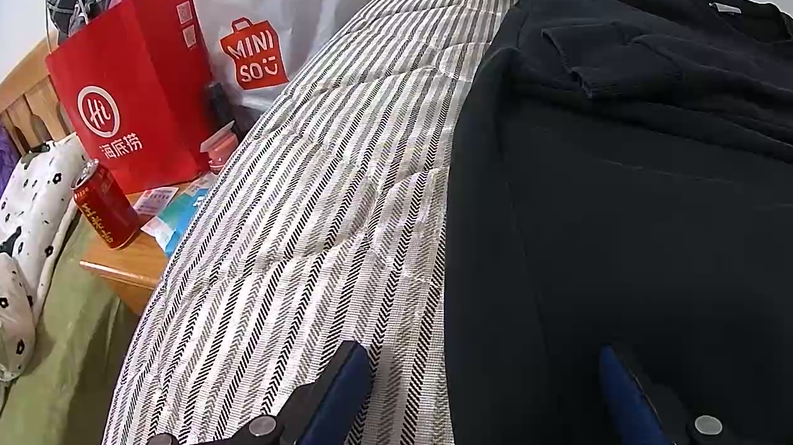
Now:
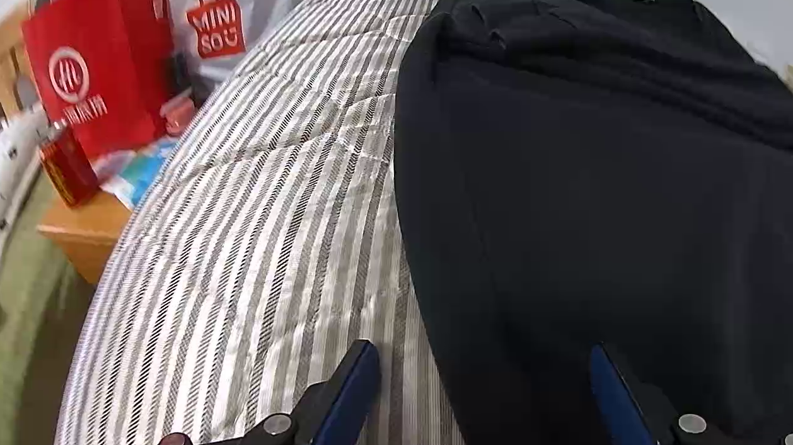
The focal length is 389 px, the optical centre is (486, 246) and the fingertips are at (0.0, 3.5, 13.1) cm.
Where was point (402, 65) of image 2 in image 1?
[459, 121]
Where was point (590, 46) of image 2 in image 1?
[693, 88]
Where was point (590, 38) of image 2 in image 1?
[693, 78]
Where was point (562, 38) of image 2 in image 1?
[660, 80]
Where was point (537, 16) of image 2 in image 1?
[623, 45]
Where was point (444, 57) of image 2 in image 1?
[511, 110]
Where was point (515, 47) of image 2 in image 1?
[602, 93]
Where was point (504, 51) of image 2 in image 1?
[589, 99]
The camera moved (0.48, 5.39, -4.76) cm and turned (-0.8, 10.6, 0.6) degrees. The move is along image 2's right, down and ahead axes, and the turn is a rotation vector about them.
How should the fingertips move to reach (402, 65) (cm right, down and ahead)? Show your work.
Same point in image 1: (459, 121)
Lens distortion: too large to triangulate
Depth ≈ 20.9 cm
Right of the camera ≈ -5.0 cm
Down from the camera ≈ -10.8 cm
Offset = (right, down, depth) - fingertips = (-5.0, -10.8, 20.9) - (0.0, 3.5, 13.1) = (-5.0, -14.3, 7.8) cm
If I closed now, would that point be between the fingertips? no
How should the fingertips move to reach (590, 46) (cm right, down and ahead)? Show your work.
Same point in image 1: (693, 88)
Lens distortion: too large to triangulate
Depth ≈ 25.8 cm
Right of the camera ≈ 7.9 cm
Down from the camera ≈ -15.2 cm
Offset = (right, down, depth) - fingertips = (7.9, -15.2, 25.8) - (0.0, 3.5, 13.1) = (7.9, -18.7, 12.7) cm
If I closed now, would that point be between the fingertips? no
